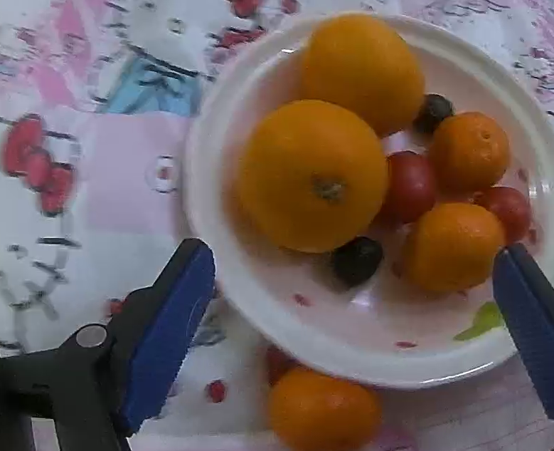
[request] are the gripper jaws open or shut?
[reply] open
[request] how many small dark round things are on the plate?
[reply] two
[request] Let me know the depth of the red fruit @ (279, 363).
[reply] Around 182mm
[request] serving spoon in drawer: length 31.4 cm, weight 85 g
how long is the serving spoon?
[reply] 31.4 cm
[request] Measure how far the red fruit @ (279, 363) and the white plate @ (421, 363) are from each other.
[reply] Around 59mm
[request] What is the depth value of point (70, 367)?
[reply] Around 75mm
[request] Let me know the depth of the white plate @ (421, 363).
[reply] Around 168mm
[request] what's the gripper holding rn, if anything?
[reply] nothing
